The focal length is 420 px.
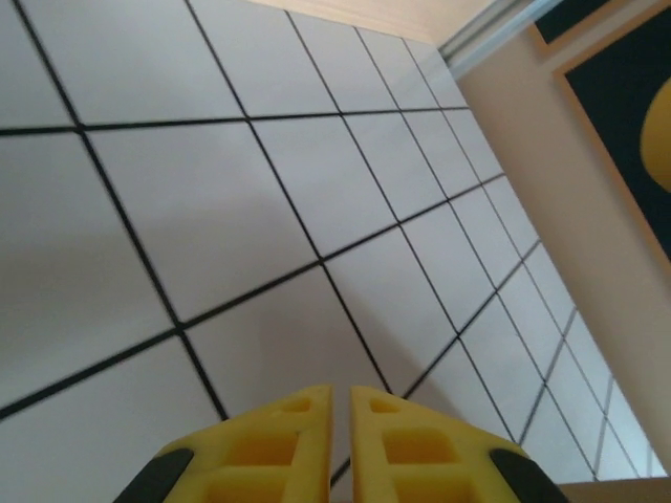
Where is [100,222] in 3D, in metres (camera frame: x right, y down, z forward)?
(-0.099, -0.013, 0.175)

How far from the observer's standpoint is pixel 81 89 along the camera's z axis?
0.191 m

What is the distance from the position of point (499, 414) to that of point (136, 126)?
0.321 meters

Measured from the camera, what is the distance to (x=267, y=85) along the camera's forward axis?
0.934ft

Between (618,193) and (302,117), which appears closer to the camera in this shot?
(302,117)

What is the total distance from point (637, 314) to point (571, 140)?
243 millimetres

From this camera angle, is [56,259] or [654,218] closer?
[56,259]

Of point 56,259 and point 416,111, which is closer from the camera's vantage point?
point 56,259

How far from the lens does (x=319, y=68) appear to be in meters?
0.337

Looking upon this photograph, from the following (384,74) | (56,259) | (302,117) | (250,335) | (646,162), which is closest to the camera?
(56,259)

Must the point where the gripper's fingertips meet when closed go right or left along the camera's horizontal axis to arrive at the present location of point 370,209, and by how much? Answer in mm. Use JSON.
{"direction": "right", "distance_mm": 26}

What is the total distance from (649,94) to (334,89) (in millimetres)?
392

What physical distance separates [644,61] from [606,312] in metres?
0.312

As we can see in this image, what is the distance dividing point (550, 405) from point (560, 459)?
4.7 centimetres

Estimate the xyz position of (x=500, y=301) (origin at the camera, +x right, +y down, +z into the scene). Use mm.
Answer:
(161, 46, 399)

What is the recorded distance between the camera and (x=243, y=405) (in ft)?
0.614

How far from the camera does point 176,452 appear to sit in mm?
63

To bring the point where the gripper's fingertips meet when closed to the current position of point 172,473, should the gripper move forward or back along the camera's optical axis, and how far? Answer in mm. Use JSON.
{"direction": "back", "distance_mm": 36}

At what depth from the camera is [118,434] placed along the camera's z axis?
0.495 feet

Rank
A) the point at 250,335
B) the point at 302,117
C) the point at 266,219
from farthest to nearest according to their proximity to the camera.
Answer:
1. the point at 302,117
2. the point at 266,219
3. the point at 250,335

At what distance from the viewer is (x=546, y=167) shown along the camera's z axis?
555 millimetres

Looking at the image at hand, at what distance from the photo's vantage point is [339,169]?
0.304 meters

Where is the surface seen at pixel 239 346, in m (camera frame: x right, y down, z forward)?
(-0.045, 0.044, 0.197)

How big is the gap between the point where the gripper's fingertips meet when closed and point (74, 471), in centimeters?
10.7

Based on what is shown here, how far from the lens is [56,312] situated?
15.2 centimetres

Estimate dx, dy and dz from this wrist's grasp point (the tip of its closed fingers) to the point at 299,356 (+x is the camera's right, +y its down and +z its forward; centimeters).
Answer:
(-1.9, 2.0, 12.4)

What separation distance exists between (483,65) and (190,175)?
1.645 feet
